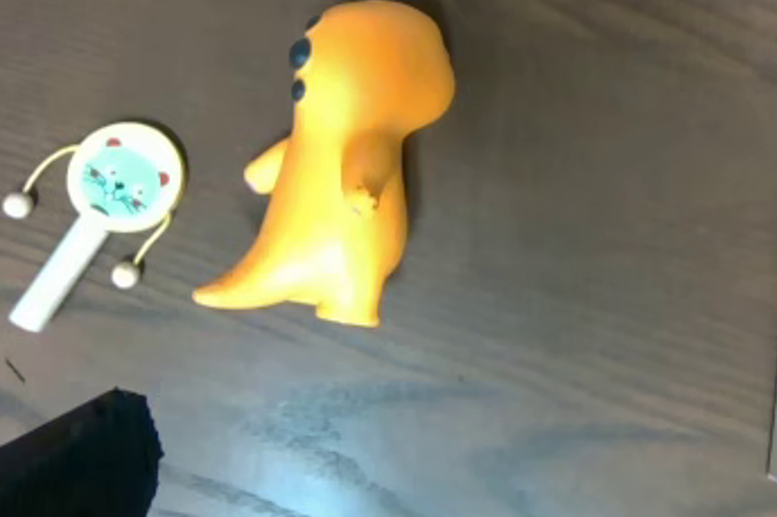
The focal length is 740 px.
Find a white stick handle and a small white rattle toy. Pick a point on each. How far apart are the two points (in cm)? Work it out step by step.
White stick handle: at (82, 242), depth ~ 32.9 cm
Small white rattle toy: at (127, 165), depth ~ 33.5 cm
Difference in the image plane ~ 3.9 cm
Depth difference = 33.5 - 32.9 = 0.6 cm
Total distance = sqrt(difference in the image plane**2 + depth difference**2) = sqrt(3.9**2 + 0.6**2) = 3.9 cm
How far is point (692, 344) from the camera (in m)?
0.359
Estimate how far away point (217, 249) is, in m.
0.343
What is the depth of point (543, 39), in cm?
36.7
